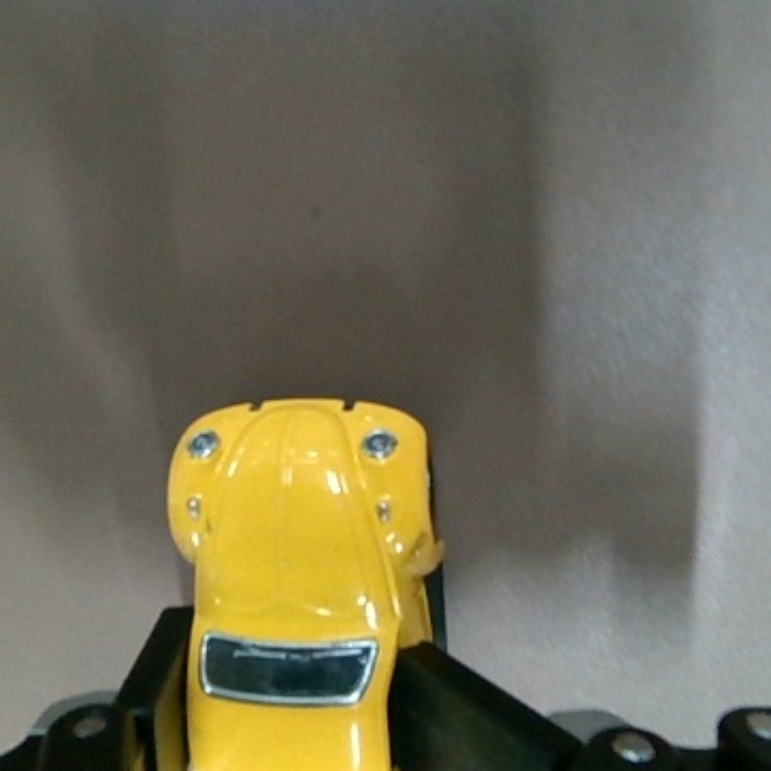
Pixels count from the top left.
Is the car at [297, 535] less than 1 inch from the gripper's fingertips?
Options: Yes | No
No
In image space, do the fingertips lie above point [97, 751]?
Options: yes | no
yes
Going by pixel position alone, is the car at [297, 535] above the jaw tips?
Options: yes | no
yes
